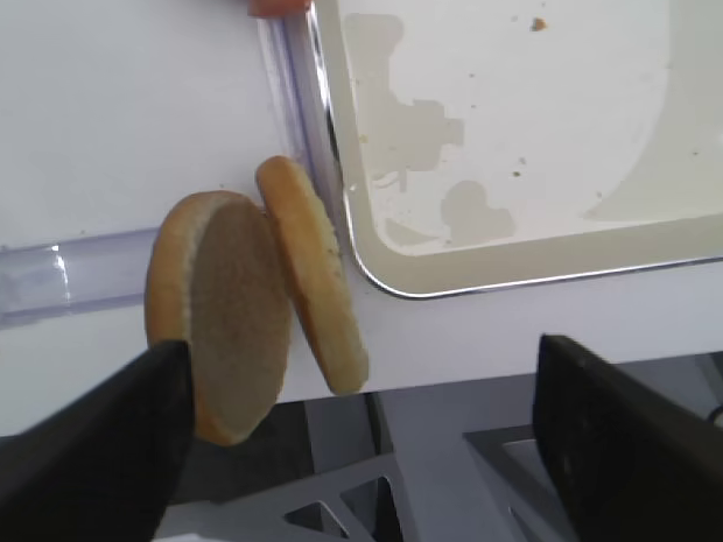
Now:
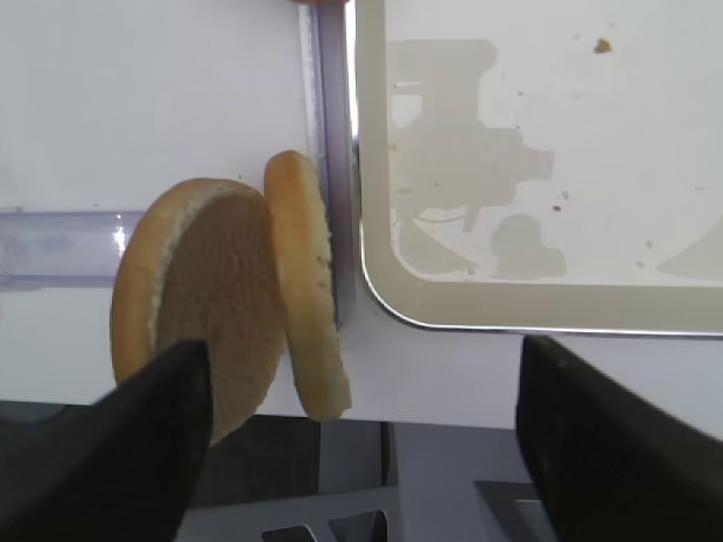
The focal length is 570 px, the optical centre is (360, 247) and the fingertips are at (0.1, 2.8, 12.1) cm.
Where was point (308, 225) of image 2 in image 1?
[315, 223]
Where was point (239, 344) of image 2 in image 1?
[255, 341]
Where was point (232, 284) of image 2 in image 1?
[239, 287]
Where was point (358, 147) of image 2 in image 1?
[335, 142]
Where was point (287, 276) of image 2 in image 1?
[305, 272]
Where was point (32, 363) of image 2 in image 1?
[37, 394]
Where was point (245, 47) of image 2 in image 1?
[210, 63]
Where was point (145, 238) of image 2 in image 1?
[164, 257]
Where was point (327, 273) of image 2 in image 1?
[338, 263]
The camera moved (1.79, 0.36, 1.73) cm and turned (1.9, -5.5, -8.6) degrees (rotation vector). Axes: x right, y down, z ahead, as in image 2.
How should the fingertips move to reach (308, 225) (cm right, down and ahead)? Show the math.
Match in image 1: (315, 223)
Lens distortion: small
With the camera's turn undone = (315, 223) rotated by (-1.9, 5.5, 8.6) degrees = (372, 240)
Parallax in x = 372 - 308 = 64 px
Pixels from centre = 372 - 360 = 12 px
Depth = (focal length * move right - pixels from centre * move ahead) / parallax = (570 * 1.79 - 12 * 1.73) / 64 = (1020.3 - 20.76) / 64 = 999.54 / 64 = 15.6 cm
Right of the camera = (x - centre x) * depth / focal length = (308 - 360) * 15.6 / 570 = -1.4 cm
Down from the camera = (y - centre y) * depth / focal length = (225 - 247) * 15.6 / 570 = -0.6 cm
Offset = (right, down, depth) - fingertips = (-1.4, -0.6, 15.6) - (0.1, 2.8, 12.1) = (-1.5, -3.4, 3.5) cm
Between the fingers? no
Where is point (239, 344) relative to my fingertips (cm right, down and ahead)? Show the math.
Match in image 1: (255, 341)
Lens distortion: small
With the camera's turn undone = (255, 341) rotated by (-1.9, 5.5, 8.6) degrees = (296, 346)
Parallax in x = 296 - 239 = 57 px
Pixels from centre = 296 - 360 = -64 px
Depth = (focal length * move right - pixels from centre * move ahead) / parallax = (570 * 1.79 - (-64) * 1.73) / 57 = (1020.3 - (-110.72)) / 57 = 1131.02 / 57 = 19.8 cm
Right of the camera = (x - centre x) * depth / focal length = (239 - 360) * 19.8 / 570 = -4.2 cm
Down from the camera = (y - centre y) * depth / focal length = (344 - 247) * 19.8 / 570 = 3.4 cm
Offset = (right, down, depth) - fingertips = (-4.2, 3.4, 19.8) - (0.1, 2.8, 12.1) = (-4.3, 0.6, 7.7) cm
Between the fingers? no
